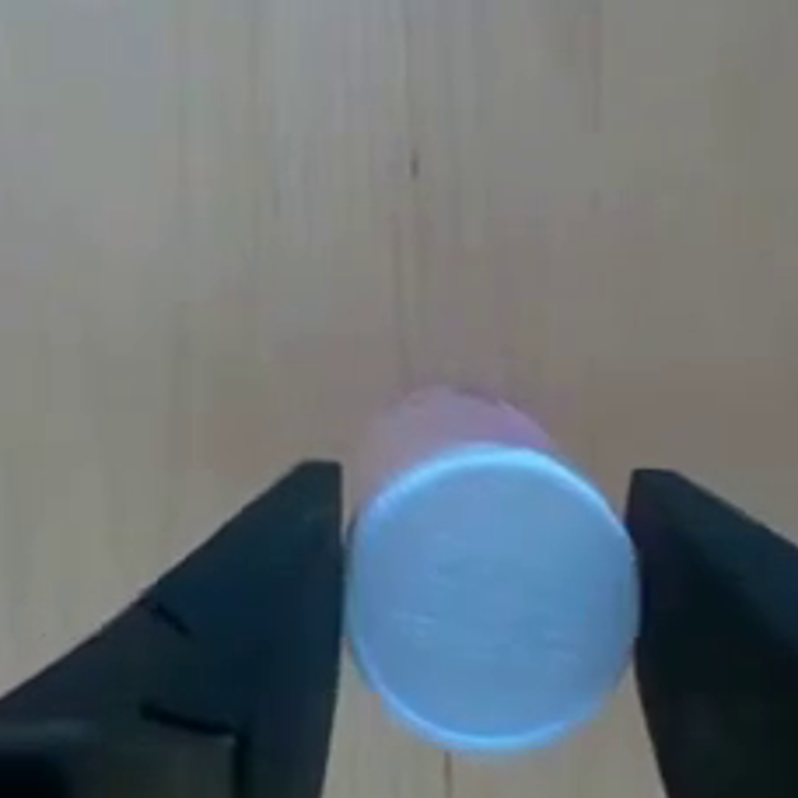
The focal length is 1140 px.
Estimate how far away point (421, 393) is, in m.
0.159
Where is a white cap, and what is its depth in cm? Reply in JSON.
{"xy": [495, 565], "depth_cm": 10.4}
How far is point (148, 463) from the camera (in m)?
0.159
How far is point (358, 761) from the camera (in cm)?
16.3
